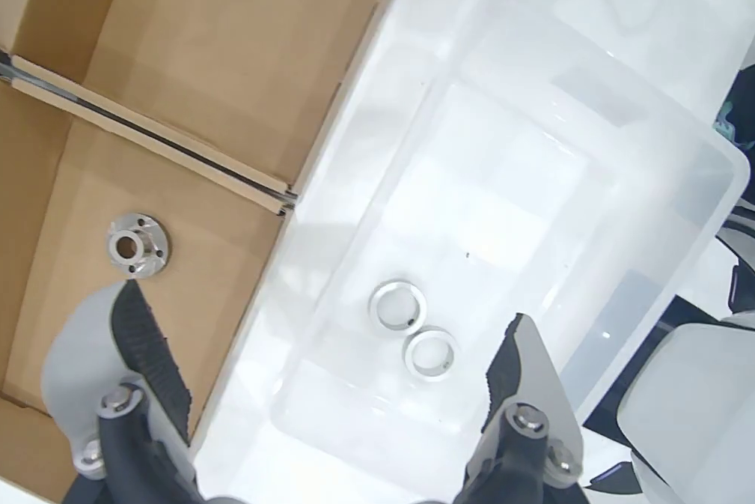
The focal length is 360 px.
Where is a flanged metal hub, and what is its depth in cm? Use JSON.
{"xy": [138, 246], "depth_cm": 29.2}
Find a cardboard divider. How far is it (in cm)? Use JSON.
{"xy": [144, 133], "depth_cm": 23.4}
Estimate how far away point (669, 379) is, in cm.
33.2
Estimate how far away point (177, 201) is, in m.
0.304
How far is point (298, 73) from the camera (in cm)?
27.9
